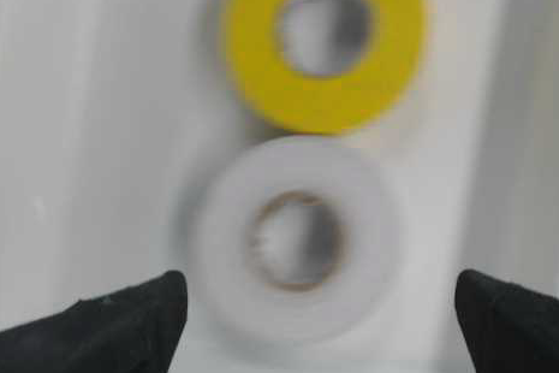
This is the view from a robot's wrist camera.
What's the minimum gripper opening that fits around the white roll near (280, 296)?
A. 8.5 in
B. 2.9 in
C. 5.0 in
B
How far is the white roll near (280, 296) from me, looking through this camera?
A. 68.2 in
B. 11.0 in
C. 37.1 in
D. 20.2 in
B
